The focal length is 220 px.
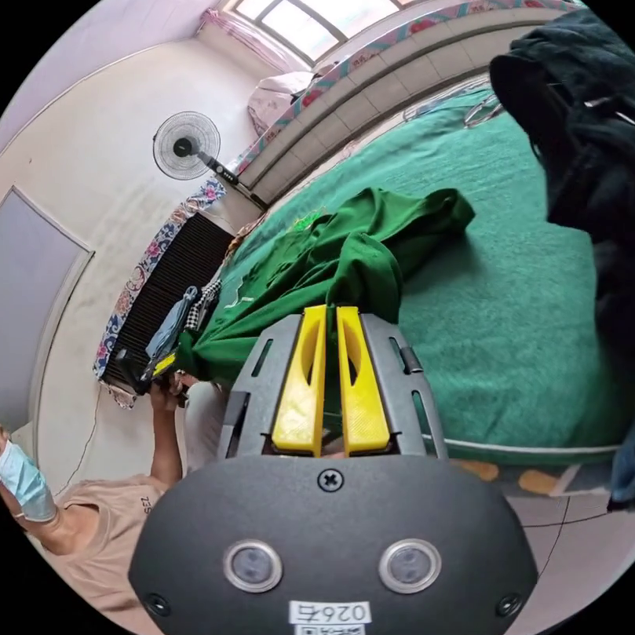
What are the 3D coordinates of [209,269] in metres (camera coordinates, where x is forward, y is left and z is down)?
(1.685, 0.887, -0.385)

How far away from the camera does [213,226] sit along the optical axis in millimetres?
1704

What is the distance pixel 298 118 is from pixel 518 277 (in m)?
1.83

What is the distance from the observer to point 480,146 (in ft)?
0.92

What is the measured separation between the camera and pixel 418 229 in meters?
0.27

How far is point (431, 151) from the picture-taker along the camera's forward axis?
0.38m

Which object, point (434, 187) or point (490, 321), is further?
point (434, 187)

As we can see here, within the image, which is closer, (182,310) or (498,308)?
(498,308)

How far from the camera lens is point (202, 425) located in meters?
0.59

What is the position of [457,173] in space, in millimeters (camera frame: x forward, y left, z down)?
(303, -252, -267)

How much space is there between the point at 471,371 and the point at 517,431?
0.07 meters

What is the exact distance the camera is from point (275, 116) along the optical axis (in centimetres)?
193.8

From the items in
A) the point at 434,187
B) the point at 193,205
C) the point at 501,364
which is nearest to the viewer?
the point at 501,364

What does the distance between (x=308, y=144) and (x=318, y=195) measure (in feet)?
3.88

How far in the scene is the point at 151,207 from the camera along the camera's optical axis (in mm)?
1466

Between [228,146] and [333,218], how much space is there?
2.50 m

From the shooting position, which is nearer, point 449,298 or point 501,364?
point 501,364

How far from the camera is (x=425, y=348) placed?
0.757 feet

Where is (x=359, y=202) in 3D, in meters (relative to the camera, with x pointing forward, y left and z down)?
(0.448, -0.091, -0.256)

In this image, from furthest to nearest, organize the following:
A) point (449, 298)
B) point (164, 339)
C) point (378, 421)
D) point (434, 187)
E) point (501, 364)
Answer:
1. point (164, 339)
2. point (434, 187)
3. point (449, 298)
4. point (501, 364)
5. point (378, 421)

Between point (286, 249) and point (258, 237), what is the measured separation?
47.3 centimetres

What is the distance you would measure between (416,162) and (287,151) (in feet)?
5.22

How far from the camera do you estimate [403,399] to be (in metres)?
0.07
